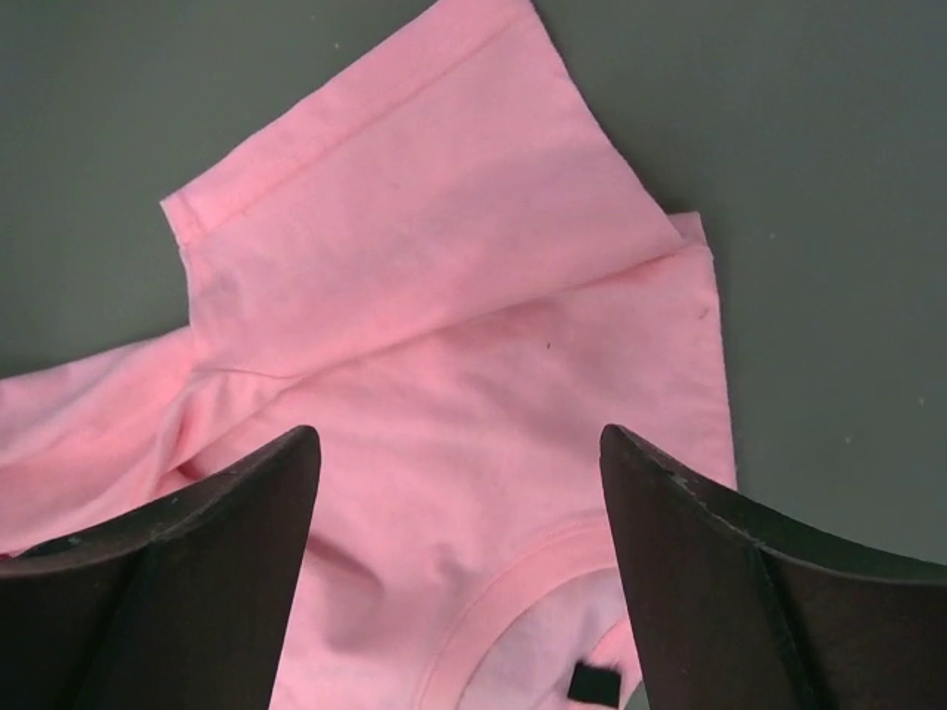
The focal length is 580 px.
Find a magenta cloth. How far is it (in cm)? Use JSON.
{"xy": [435, 277], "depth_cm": 22.8}
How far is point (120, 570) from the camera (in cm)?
6.4
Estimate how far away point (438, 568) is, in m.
0.247
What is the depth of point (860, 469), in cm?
21.4
